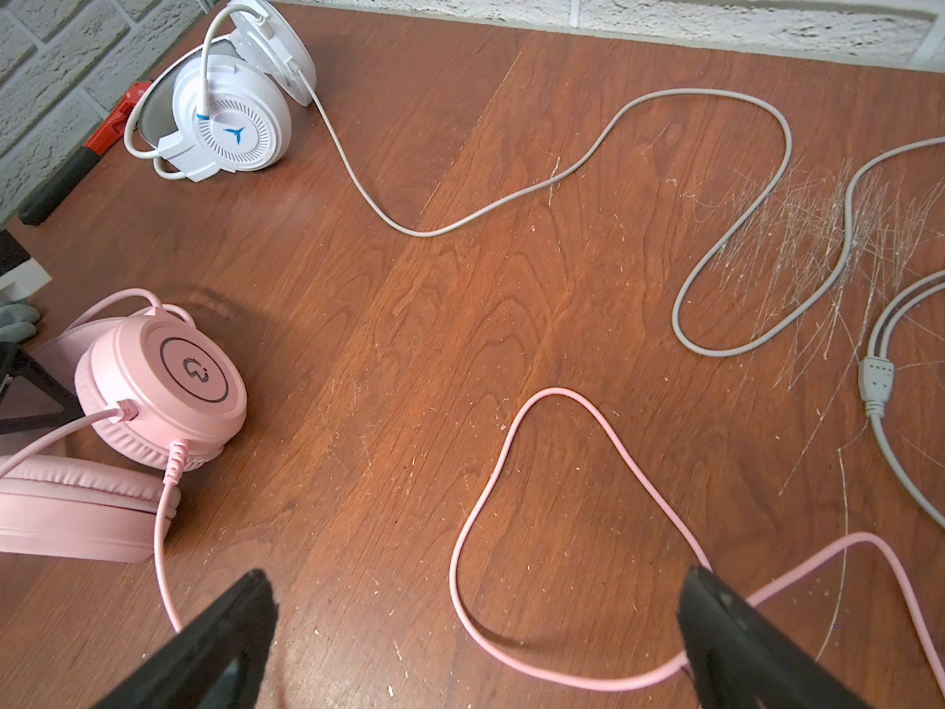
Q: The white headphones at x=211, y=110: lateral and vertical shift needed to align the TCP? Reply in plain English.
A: Go 9.1 inches left and 4.2 inches up.
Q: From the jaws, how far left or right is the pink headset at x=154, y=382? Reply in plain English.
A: Looks like 7.5 inches left.
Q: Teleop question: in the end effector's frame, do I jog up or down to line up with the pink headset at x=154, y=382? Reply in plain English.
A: The gripper should go down.
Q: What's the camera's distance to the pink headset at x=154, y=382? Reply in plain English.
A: I'd say 9.9 inches.
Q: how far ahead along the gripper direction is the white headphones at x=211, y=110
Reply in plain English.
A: Roughly 14.3 inches ahead of the tips.
